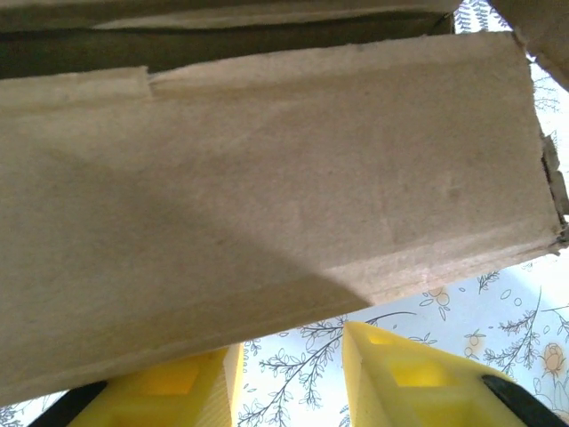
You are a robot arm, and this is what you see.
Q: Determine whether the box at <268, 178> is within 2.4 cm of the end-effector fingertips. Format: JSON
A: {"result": false}
